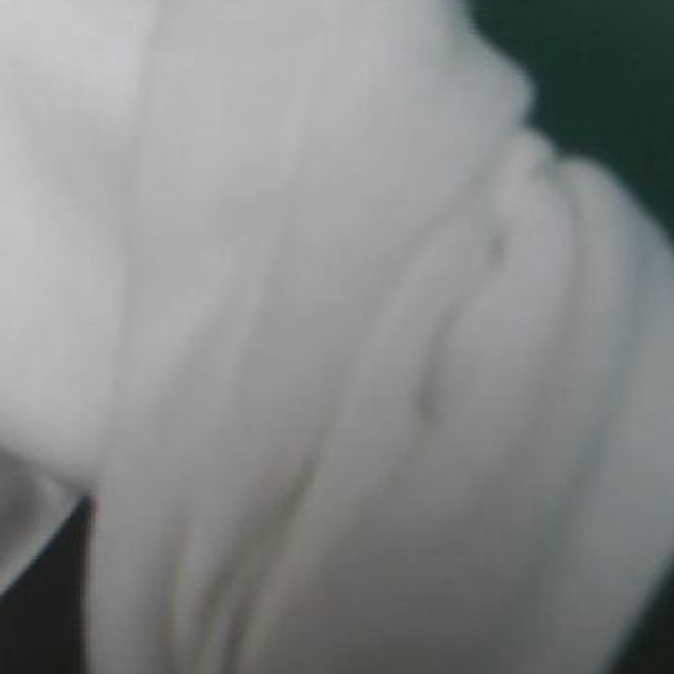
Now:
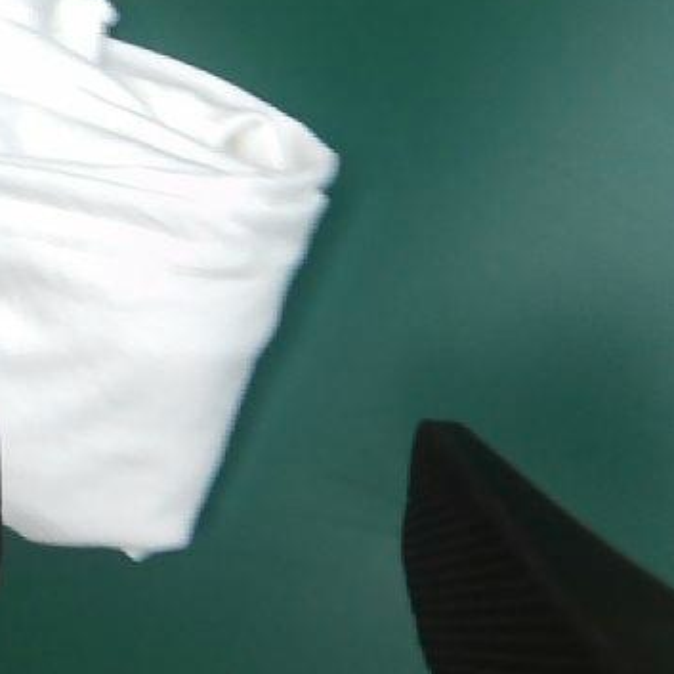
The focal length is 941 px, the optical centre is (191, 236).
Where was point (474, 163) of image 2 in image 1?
out of view
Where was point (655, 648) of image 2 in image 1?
on the gripper
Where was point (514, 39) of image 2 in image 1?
out of view
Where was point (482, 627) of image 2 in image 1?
on the gripper
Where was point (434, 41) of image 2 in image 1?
out of view
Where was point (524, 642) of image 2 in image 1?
on the gripper
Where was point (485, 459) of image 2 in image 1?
on the gripper
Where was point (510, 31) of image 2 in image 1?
out of view
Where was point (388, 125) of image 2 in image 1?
out of view
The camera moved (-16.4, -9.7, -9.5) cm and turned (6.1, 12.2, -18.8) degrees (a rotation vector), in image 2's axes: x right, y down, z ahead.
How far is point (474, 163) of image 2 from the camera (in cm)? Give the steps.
In image 1: out of view, so can't triangulate
Depth by eye ≈ 24.7 cm
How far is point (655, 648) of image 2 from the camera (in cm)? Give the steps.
In image 1: it moves with the camera, so can't triangulate
Depth by eye ≈ 7.2 cm
